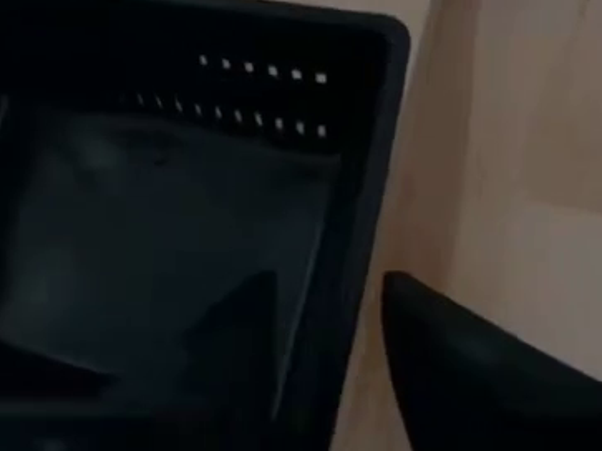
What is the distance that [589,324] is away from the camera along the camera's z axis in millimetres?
209

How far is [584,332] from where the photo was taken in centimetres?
20.9

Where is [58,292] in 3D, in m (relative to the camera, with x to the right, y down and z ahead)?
(-0.091, 0.025, 0.200)

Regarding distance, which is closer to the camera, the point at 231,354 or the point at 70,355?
the point at 231,354

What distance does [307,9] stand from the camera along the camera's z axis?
14.9 cm

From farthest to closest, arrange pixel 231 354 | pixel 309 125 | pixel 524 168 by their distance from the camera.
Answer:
pixel 524 168 → pixel 309 125 → pixel 231 354

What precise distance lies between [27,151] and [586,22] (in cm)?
23.8

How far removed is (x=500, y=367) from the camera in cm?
6.8

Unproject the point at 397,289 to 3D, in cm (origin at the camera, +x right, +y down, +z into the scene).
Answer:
(1.8, 1.2, 10.0)

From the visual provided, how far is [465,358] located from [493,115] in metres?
0.177

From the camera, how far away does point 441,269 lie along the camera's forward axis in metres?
0.219

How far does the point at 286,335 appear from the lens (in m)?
0.181

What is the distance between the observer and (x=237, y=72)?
17.4 centimetres

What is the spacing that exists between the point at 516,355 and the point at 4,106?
22.0 cm

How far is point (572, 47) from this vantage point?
8.83 inches

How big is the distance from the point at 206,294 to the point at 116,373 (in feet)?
0.139

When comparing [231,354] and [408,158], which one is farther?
[408,158]

